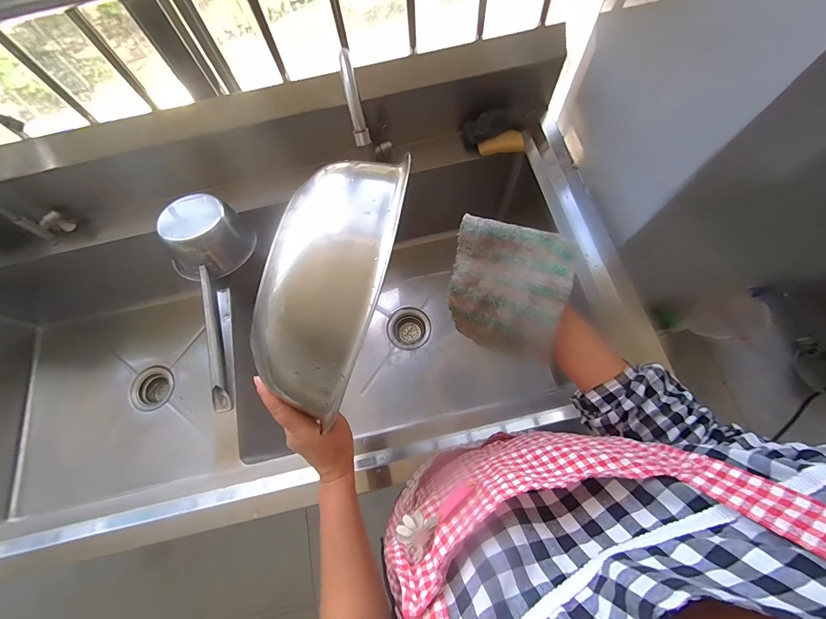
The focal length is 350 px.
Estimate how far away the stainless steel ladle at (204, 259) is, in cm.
65.4
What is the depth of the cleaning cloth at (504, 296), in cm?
43.9
